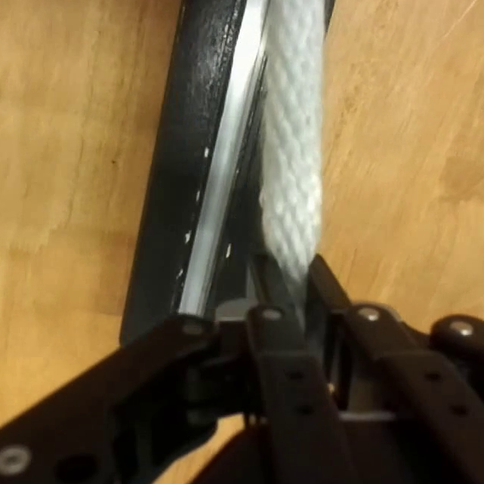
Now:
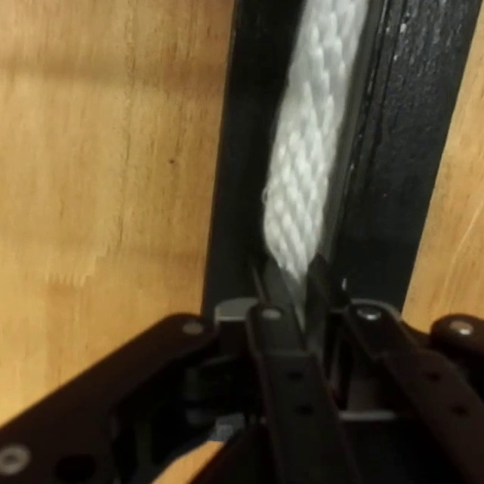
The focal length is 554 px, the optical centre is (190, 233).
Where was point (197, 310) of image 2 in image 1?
[123, 275]
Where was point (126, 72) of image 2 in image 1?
[86, 95]
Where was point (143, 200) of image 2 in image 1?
[90, 189]
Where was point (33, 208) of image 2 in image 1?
[4, 189]
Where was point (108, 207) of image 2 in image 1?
[62, 192]
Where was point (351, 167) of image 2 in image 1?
[237, 171]
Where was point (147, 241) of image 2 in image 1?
[90, 220]
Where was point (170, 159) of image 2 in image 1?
[112, 160]
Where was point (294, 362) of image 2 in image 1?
on the gripper
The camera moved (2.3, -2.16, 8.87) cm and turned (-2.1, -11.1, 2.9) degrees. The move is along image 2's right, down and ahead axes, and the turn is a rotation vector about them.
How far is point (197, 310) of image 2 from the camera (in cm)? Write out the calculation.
In image 1: (123, 275)
Lens distortion: small
With the camera's turn undone = (123, 275) rotated by (2.1, 11.1, -2.9) degrees = (232, 255)
Parallax in y = 255 - 310 = -55 px
Pixels from centre = 255 - 233 = 22 px
Depth = (focal length × move down - pixels from centre × move ahead) / parallax = (554 × (-2.16) - 22 × 8.87) / (-55) = (-1196.64 - 195.14) / (-55) = -1391.78 / (-55) = 25.3 cm
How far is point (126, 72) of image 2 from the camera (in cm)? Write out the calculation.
In image 1: (86, 95)
Lens distortion: small
With the camera's turn undone = (86, 95) rotated by (2.1, 11.1, -2.9) degrees = (187, 79)
Parallax in x = 187 - 126 = 61 px
Pixels from centre = 187 - 190 = -3 px
Depth = (focal length × move right - pixels from centre × move ahead) / parallax = (554 × 2.3 - (-3) × 8.87) / 61 = (1274.2 - (-26.61)) / 61 = 1300.81 / 61 = 21.3 cm
